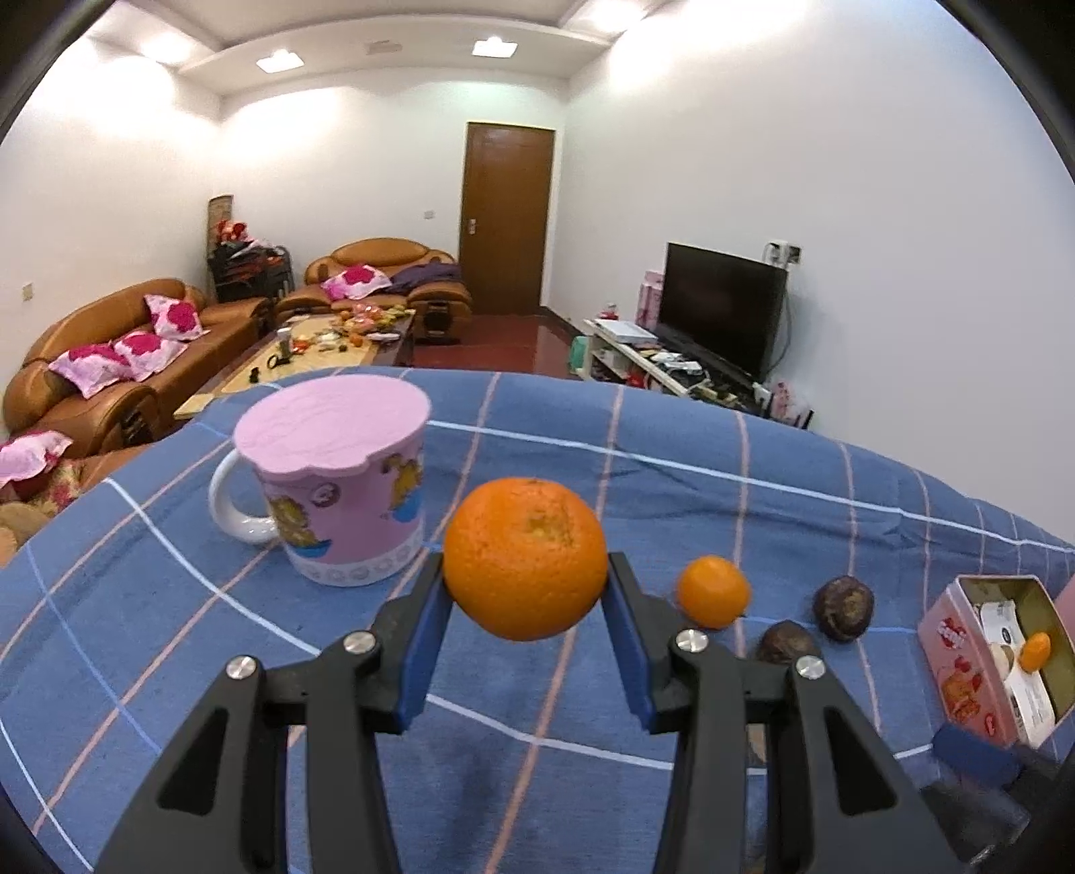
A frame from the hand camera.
To grasp the large orange at (524, 544), the gripper must open about 4.2 centimeters.
Relative to the camera, the blue checked cloth sits at a depth of 12.1 centimeters.
Comparing the pink cartoon mug and the large orange at (524, 544), the smaller distance from the camera belongs to the large orange.
